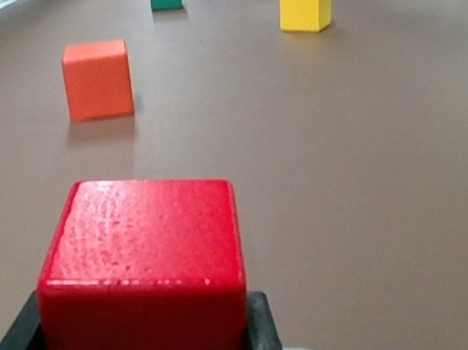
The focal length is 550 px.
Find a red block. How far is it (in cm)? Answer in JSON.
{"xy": [141, 283], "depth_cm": 12.4}
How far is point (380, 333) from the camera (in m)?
0.191
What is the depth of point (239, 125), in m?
0.388
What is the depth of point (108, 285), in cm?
12.4
